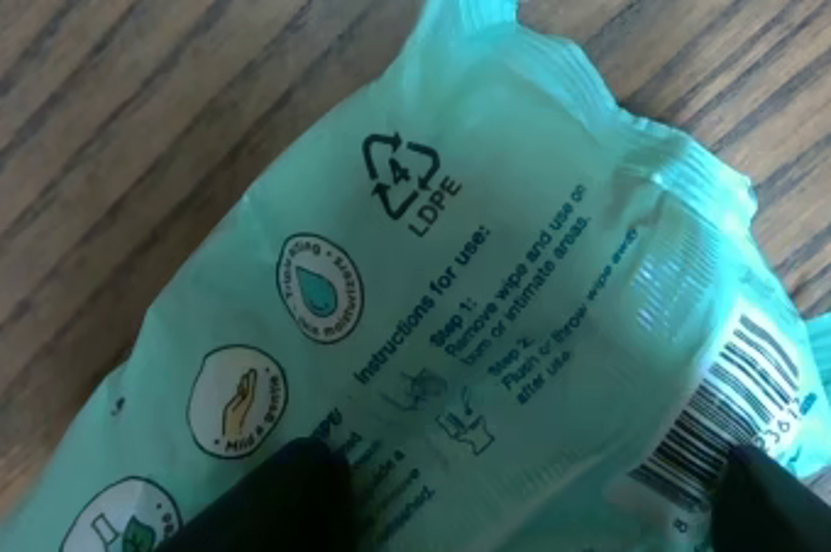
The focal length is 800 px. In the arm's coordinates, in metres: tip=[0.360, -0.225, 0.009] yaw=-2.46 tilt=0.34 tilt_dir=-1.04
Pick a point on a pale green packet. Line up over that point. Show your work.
Pale green packet: at (477, 299)
Where the gripper would land: (517, 482)
Offset right in the image: about -0.005 m
Offset up in the image: about 0.024 m
Image right, in the arm's axes = (cos(yaw), sin(yaw)) = (cos(-2.46), sin(-2.46)) = (-0.777, -0.630)
Image up, in the arm's axes = (-sin(yaw), cos(yaw)) = (0.630, -0.777)
Move = offset right * image right + offset up * image up = -0.005 * (-0.777, -0.630) + 0.024 * (0.630, -0.777) = (0.019, -0.015) m
Target = tip + move = (0.360, -0.225) + (0.019, -0.015) = (0.379, -0.240) m
Distance to move = sqrt(0.019^2 + (-0.015)^2) = 0.024 m
Lined up before moving (within 0.02 m)? 0.024 >= 0.02, so no
